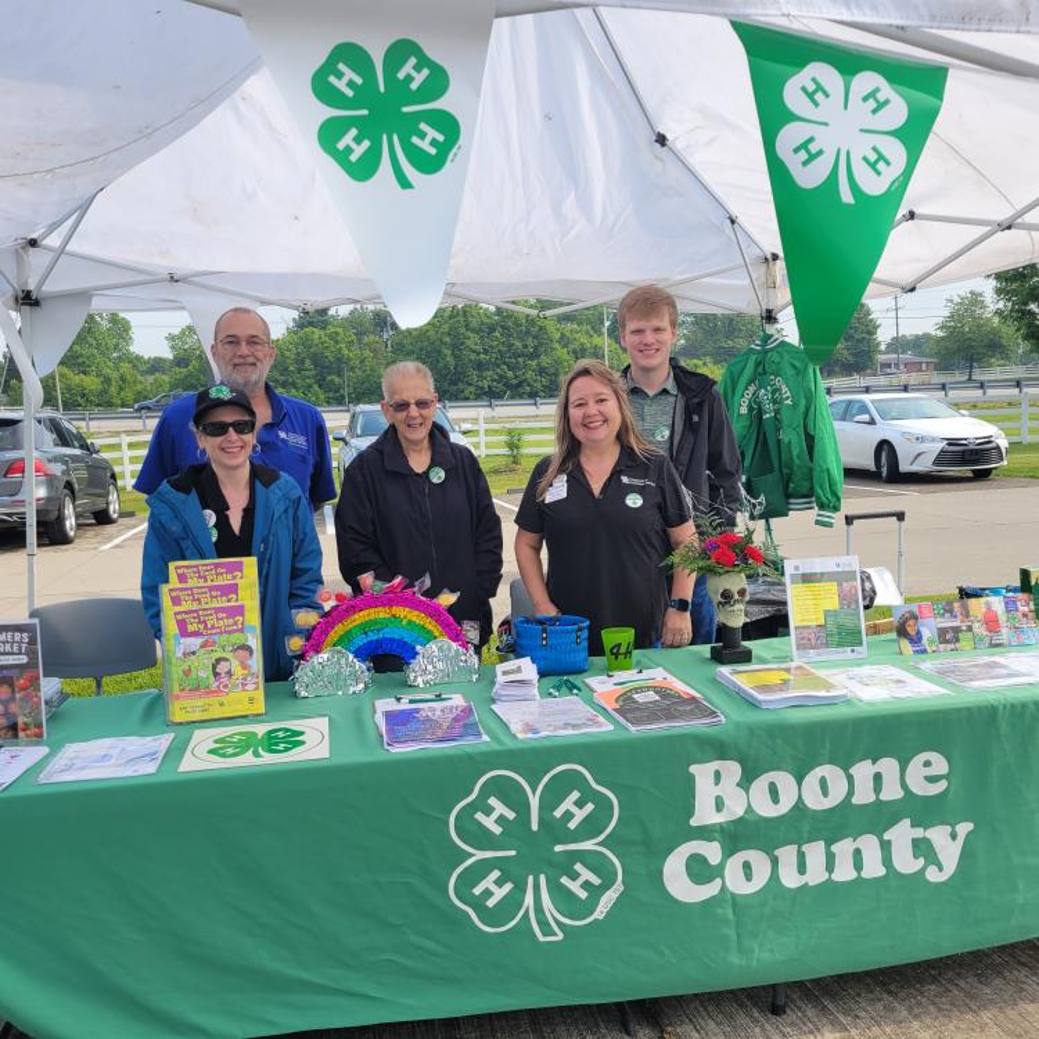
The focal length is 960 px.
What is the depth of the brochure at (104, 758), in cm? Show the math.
Edge pixels: (46, 764), (166, 753)
Actual span ≈ 26.1 cm
Span in pixels = √((166 - 46)² + (764 - 753)²) = 121 px
Distance = focal length · actual span / span in pixels = 960 · 26.1 / 121 = 207.1 cm
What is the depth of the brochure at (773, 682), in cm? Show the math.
Edge pixels: (716, 672), (848, 696)
Actual span ≈ 33.5 cm
Span in pixels = √((848 - 716)² + (696 - 672)²) = 134 px
Distance = focal length · actual span / span in pixels = 960 · 33.5 / 134 = 240.0 cm
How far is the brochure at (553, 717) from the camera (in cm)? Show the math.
Edge pixels: (492, 706), (613, 729)
Actual span ≈ 29.0 cm
Span in pixels = √((613 - 492)² + (729 - 706)²) = 123 px
Distance = focal length · actual span / span in pixels = 960 · 29.0 / 123 = 226.3 cm
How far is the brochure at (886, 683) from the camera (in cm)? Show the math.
Edge pixels: (825, 671), (948, 692)
Actual span ≈ 32.1 cm
Span in pixels = √((948 - 825)² + (692 - 671)²) = 125 px
Distance = focal length · actual span / span in pixels = 960 · 32.1 / 125 = 246.5 cm
